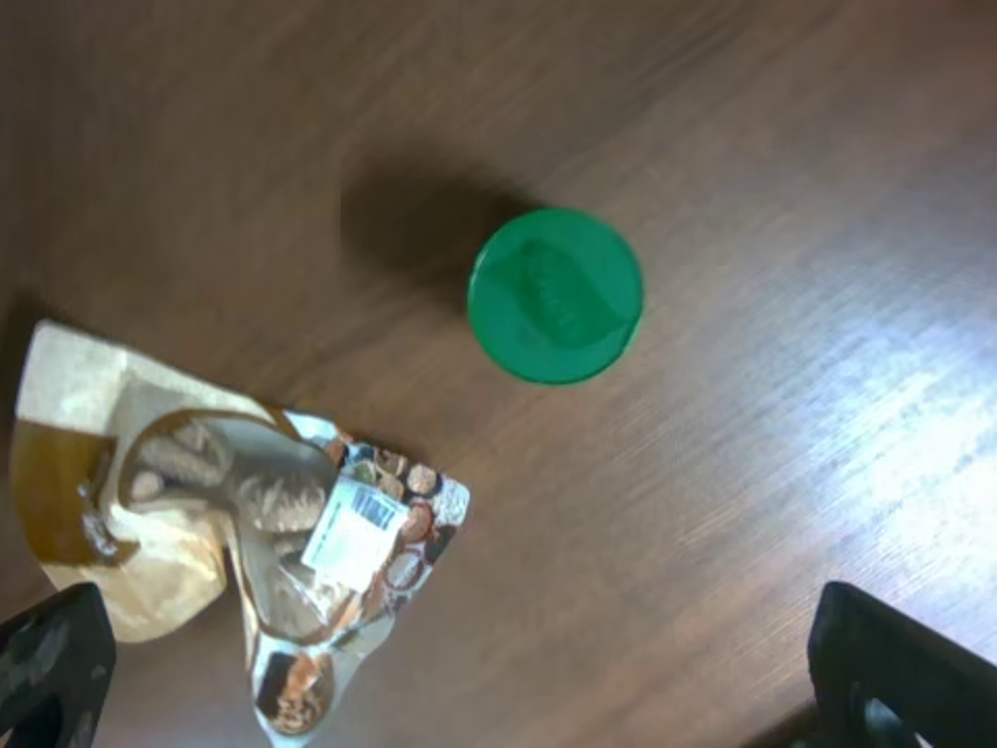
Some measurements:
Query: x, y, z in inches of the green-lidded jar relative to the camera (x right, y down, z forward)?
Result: (1.2, -1.3, 9.8)
